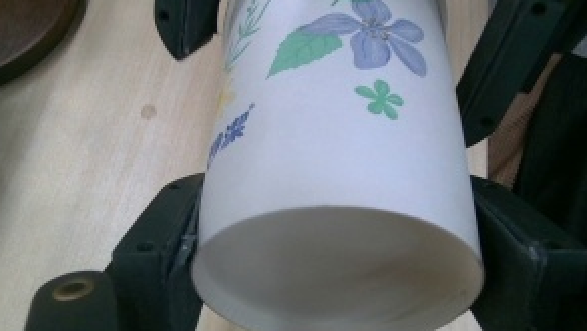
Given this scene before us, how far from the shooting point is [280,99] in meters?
0.070

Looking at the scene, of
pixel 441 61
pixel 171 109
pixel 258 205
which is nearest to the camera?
pixel 258 205

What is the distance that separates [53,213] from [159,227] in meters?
0.108

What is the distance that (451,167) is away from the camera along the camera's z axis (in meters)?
0.069

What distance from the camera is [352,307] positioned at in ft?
0.261

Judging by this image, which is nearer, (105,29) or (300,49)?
(300,49)

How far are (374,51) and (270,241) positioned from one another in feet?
0.120

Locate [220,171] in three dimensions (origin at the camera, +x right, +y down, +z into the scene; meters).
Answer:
(-0.012, 0.001, 0.071)

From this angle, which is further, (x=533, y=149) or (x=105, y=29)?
(x=533, y=149)

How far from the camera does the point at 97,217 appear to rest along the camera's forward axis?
6.24 inches

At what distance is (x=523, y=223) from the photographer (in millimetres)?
68

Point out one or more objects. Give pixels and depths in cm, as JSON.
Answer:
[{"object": "cup", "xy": [334, 127], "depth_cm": 6.5}]

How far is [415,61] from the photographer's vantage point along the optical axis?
0.077 metres

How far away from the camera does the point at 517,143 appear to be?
0.281 m

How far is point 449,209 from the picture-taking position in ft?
0.209

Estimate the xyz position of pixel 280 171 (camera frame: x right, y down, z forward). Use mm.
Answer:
(-2, 1, 62)

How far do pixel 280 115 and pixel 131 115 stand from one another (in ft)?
0.409

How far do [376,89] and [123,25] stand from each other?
0.156m
